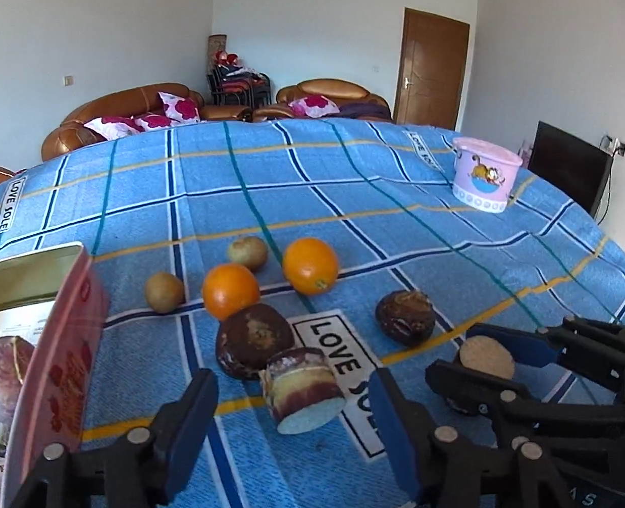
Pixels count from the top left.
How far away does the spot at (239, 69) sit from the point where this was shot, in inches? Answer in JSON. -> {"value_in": 132}
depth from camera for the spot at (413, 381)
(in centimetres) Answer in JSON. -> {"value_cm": 15}
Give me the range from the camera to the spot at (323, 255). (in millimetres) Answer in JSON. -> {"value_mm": 196}
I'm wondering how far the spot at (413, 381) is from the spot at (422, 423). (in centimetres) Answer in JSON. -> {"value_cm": 8}
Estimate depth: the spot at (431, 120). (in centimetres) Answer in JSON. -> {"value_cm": 374}
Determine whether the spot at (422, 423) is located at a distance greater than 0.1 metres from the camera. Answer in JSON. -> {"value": false}
